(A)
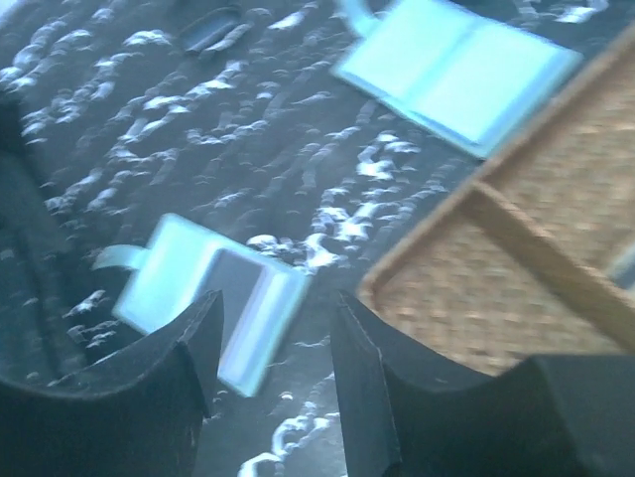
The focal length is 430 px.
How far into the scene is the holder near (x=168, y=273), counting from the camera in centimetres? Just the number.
36.9
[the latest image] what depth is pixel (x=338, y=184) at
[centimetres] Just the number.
36.0
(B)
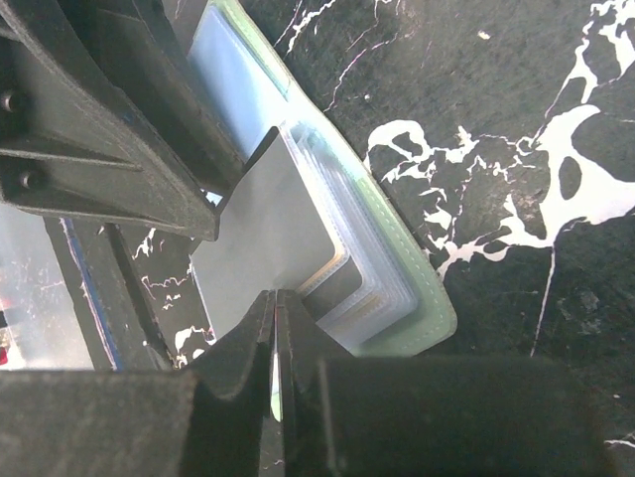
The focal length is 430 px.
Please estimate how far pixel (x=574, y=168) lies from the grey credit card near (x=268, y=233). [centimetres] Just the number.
9.7
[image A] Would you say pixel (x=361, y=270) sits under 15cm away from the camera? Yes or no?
no
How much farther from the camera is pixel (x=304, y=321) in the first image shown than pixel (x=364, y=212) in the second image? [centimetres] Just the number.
18.8
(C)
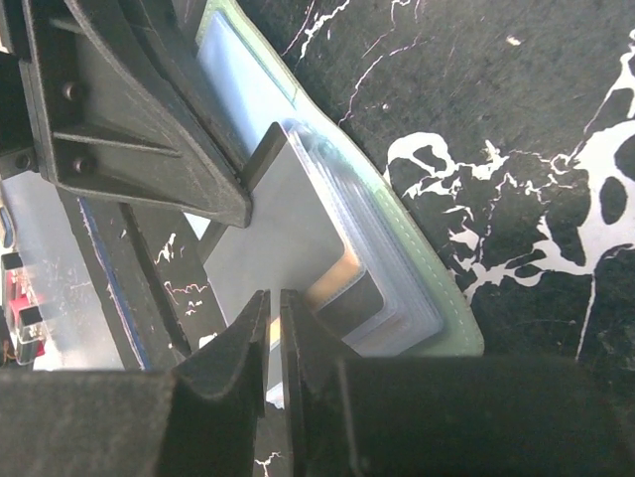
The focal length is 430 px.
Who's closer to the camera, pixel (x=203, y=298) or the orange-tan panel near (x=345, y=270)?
orange-tan panel near (x=345, y=270)
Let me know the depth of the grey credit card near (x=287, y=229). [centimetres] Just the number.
14.7
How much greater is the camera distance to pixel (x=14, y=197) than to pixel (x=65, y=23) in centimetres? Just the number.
49.7
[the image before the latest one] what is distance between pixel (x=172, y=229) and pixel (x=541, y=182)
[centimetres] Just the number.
12.0
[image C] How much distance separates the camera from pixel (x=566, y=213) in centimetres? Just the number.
10.6
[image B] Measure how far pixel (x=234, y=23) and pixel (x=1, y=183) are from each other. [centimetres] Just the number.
10.6
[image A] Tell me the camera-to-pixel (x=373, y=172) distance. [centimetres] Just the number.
35.4
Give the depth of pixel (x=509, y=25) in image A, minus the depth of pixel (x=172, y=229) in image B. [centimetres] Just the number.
20.1
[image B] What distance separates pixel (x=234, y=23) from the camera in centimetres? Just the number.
16.9
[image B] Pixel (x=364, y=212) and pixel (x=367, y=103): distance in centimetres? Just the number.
3.6
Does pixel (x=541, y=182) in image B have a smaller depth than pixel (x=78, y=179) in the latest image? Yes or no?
yes
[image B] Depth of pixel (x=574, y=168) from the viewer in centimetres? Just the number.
10.9
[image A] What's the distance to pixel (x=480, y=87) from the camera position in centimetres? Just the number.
34.3
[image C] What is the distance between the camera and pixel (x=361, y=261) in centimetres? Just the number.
12.5
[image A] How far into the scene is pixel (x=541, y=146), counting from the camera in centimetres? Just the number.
31.6
